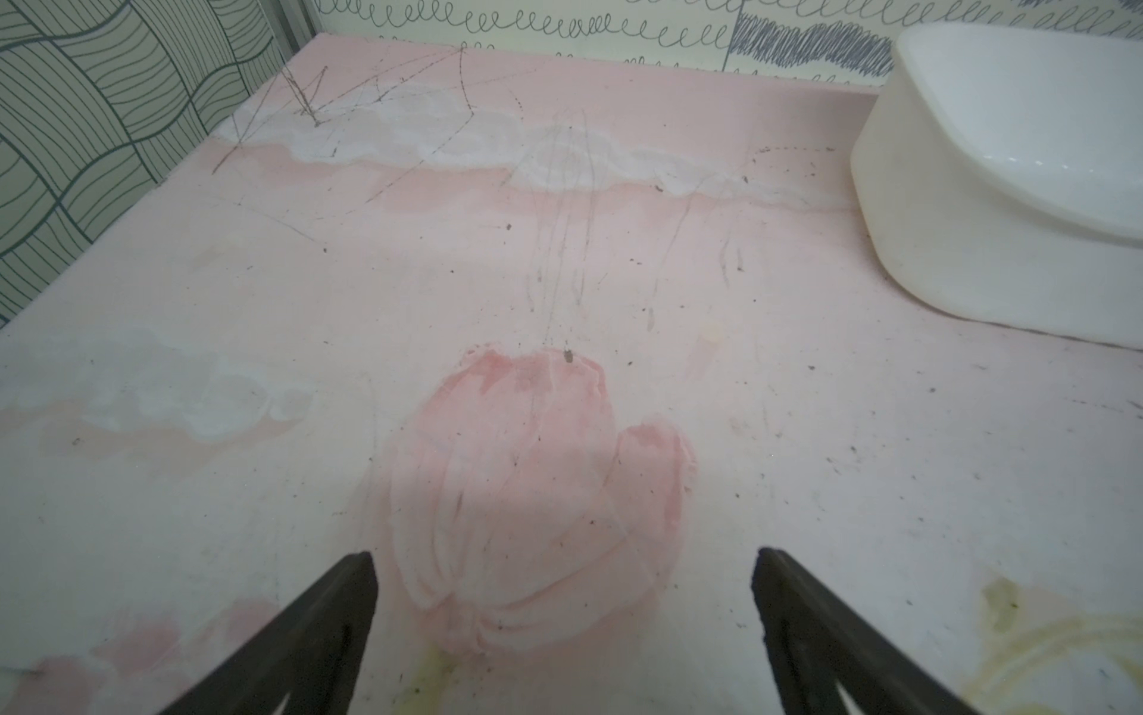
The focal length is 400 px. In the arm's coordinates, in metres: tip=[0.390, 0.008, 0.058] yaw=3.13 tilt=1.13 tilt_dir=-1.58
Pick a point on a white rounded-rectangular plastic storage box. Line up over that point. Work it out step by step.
White rounded-rectangular plastic storage box: at (962, 239)
Where the gripper would land: (565, 598)
Error right in the image ≈ 0.163 m
Error up in the image ≈ 0.114 m
Image right, in the arm's axes = (cos(yaw), sin(yaw)) = (cos(3.13), sin(3.13)) = (-1.000, 0.012)
Image up, in the arm's axes = (-sin(yaw), cos(yaw)) = (-0.012, -1.000)
Move = error right × image right + error up × image up = 0.163 × (-1.000, 0.012) + 0.114 × (-0.012, -1.000) = (-0.164, -0.112) m
New position = tip + move = (0.390, 0.008) + (-0.164, -0.112) = (0.226, -0.104) m
Distance to move = √((-0.164)² + (-0.112)²) = 0.199 m
Lined up before the move (within 0.02 m)? 0.199 ≥ 0.02, so no
